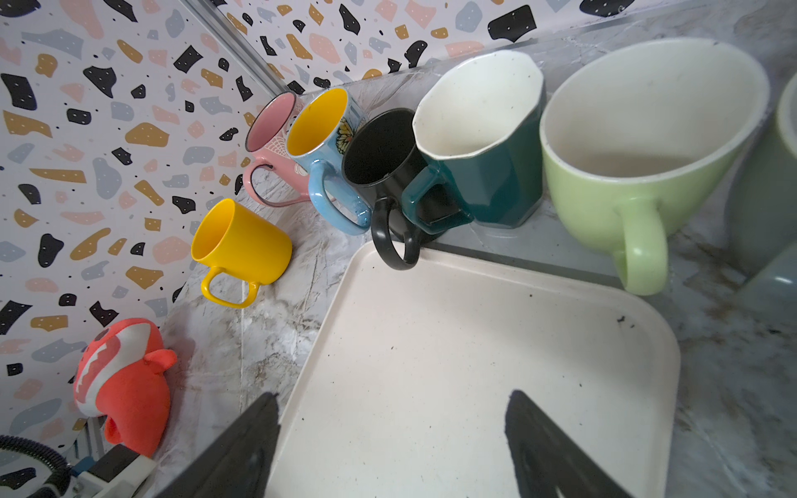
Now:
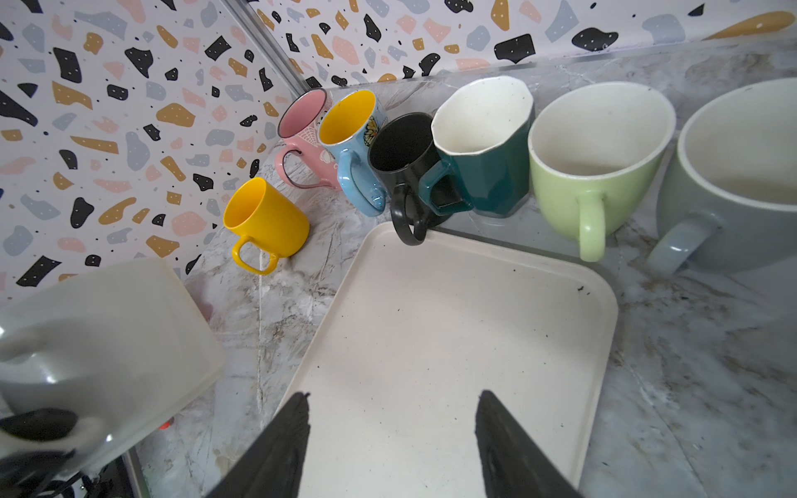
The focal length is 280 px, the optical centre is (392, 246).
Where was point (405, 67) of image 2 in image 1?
[390, 60]
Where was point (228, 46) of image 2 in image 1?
[199, 56]
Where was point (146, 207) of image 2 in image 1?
[123, 237]
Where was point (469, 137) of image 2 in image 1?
[462, 133]
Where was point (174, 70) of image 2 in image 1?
[141, 87]
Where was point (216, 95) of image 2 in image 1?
[190, 110]
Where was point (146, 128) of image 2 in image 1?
[115, 153]
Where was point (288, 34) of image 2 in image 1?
[262, 36]
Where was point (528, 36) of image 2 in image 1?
[527, 8]
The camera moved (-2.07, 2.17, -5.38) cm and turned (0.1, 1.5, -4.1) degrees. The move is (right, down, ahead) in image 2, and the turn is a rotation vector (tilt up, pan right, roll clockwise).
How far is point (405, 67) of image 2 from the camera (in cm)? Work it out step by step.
Match in image 1: (390, 60)
Lens distortion: small, but non-square pixels can throw off triangulation
Depth by eye ≈ 54.2 cm
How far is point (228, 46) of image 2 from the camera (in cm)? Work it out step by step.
Match in image 1: (199, 56)
Lens distortion: small, but non-square pixels can throw off triangulation
Depth by eye ≈ 60.6 cm
